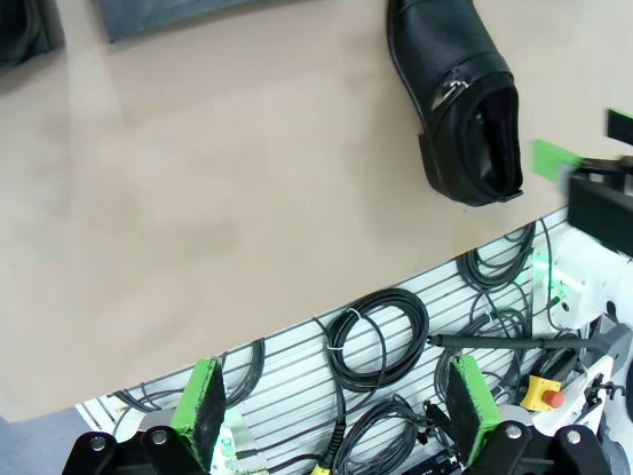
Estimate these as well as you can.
Out of the point at (519, 327) and the point at (240, 36), which one is the farther away? Answer: the point at (519, 327)
Out of the point at (575, 260) and the point at (12, 411), which one is the farther away? Answer: the point at (575, 260)
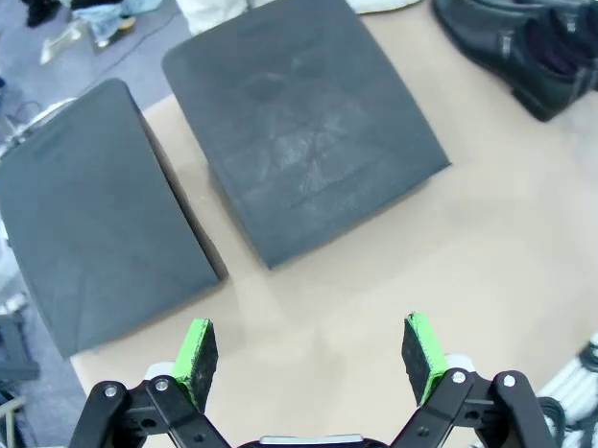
Out of the point at (484, 412) and the point at (512, 243), which one is the farther away? Answer: the point at (512, 243)
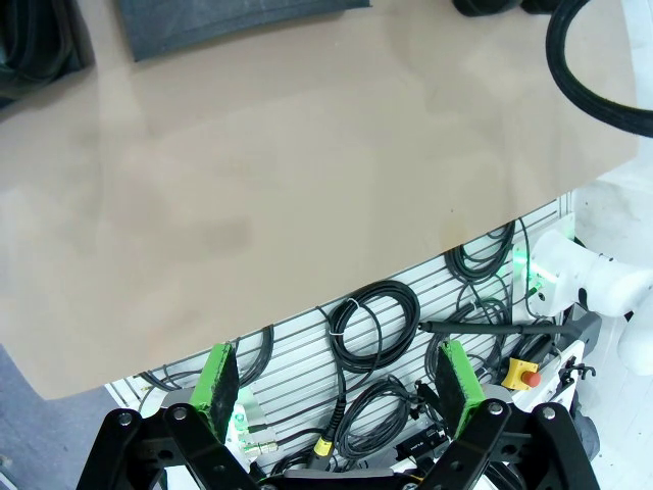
Out of the point at (95, 396) and the point at (33, 199), which one is the farther away? Answer: the point at (95, 396)
